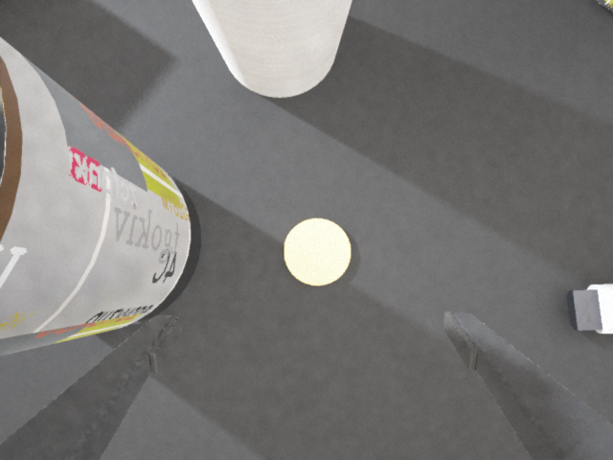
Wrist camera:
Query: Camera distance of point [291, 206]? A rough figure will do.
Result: approx. 16 centimetres
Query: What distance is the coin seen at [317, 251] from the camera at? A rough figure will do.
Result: approx. 15 centimetres
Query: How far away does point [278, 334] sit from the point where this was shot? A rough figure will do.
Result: approx. 15 centimetres
